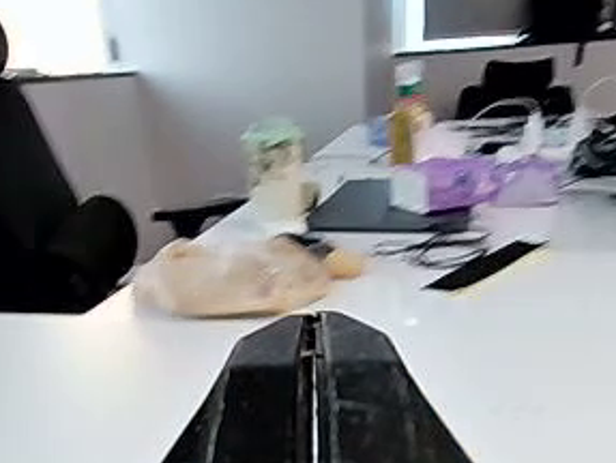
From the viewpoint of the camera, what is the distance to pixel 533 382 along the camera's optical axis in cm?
47.5

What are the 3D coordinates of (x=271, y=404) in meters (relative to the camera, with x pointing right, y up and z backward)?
(-0.004, -0.018, -0.067)

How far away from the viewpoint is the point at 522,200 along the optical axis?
3.291 ft

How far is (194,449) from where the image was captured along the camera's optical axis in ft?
0.209

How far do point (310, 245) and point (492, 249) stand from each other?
222mm

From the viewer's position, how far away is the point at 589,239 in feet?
2.665

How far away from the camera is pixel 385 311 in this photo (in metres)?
0.622

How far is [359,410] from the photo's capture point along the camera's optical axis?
0.220 ft

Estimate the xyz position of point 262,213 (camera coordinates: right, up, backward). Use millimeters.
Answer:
(-64, 25, -931)

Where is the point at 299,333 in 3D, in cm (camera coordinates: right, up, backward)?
(-0.1, -1.3, -8.3)

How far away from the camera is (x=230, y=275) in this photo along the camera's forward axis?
2.141 ft

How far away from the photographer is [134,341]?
22.79 inches

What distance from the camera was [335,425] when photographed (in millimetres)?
65
